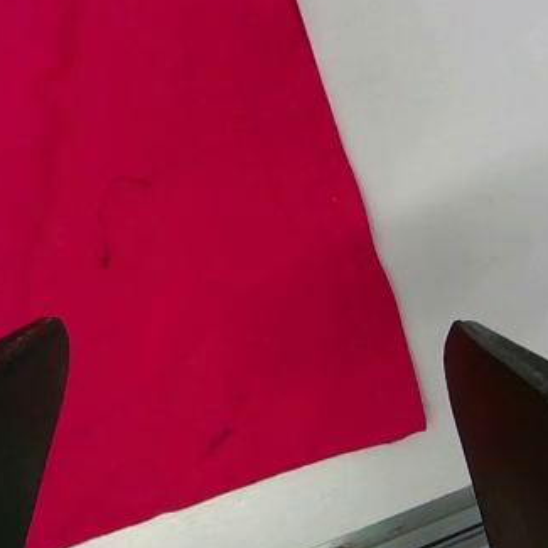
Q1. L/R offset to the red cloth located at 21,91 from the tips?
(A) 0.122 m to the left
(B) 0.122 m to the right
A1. (A)

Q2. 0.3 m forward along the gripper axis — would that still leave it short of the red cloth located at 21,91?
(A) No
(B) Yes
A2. (A)

